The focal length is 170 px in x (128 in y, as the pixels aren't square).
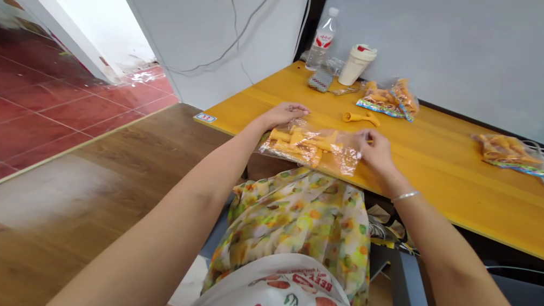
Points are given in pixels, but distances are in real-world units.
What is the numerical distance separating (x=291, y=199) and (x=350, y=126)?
0.332m

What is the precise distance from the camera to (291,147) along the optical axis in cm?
35.4

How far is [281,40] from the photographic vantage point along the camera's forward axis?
2.348 ft

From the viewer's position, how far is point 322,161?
377 millimetres

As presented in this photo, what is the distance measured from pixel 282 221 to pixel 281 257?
0.377 ft

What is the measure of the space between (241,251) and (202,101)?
139.0cm

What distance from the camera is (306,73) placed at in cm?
64.1

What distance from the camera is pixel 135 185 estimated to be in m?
1.030

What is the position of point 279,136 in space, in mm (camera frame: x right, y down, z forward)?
(18, -48, 369)

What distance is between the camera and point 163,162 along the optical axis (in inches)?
43.97

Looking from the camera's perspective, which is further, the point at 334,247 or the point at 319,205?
the point at 319,205

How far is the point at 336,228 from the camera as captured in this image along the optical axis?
40.2 cm

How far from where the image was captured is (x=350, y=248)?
0.394 metres

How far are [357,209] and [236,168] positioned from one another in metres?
0.385

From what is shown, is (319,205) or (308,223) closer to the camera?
(308,223)

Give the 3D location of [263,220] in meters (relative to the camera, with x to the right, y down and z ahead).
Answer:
(-0.021, 0.230, 0.447)

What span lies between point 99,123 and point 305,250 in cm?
178.3

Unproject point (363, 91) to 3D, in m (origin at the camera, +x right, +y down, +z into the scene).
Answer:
(0.340, -0.301, 0.592)

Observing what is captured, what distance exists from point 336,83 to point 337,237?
0.677 metres

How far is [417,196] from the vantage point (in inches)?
10.51
